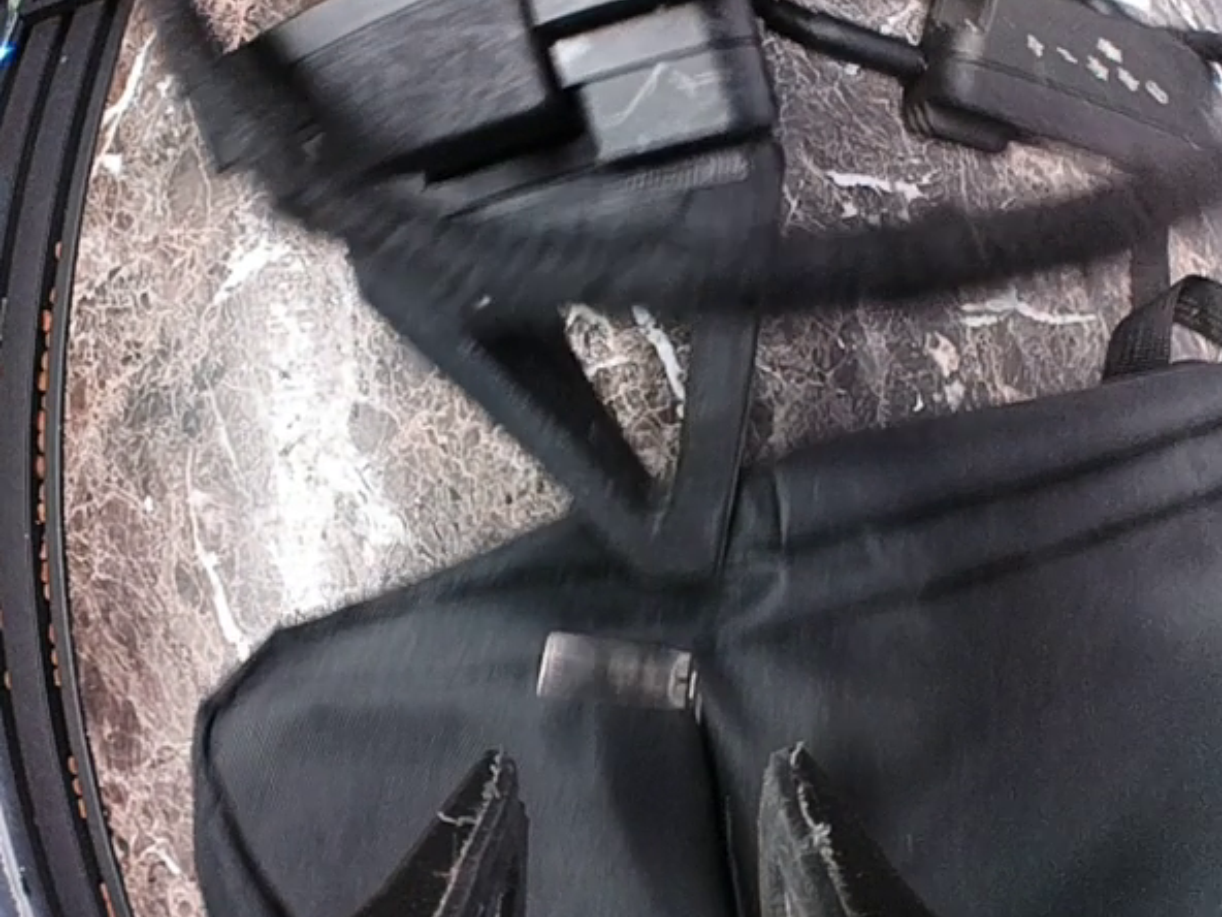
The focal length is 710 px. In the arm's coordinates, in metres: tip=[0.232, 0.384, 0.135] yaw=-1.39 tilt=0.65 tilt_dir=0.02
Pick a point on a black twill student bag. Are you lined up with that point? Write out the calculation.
Black twill student bag: pixel (971, 674)
Where the gripper would land if lowered straight down: (599, 679)
Offset right in the image ≈ 0.111 m
Offset up in the image ≈ -0.001 m
Image right, in the arm's axes = (cos(yaw), sin(yaw)) = (cos(-1.39), sin(-1.39)) = (0.180, -0.984)
Image up, in the arm's axes = (-sin(yaw), cos(yaw)) = (0.984, 0.180)
Move = offset right * image right + offset up * image up = 0.111 * (0.180, -0.984) + (-0.001) * (0.984, 0.180) = (0.019, -0.109) m
New position = tip + move = (0.232, 0.384) + (0.019, -0.109) = (0.251, 0.275) m
Length of the move = sqrt(0.019^2 + (-0.109)^2) = 0.111 m
Lined up (within 0.02 m)? 0.111 >= 0.02, so no
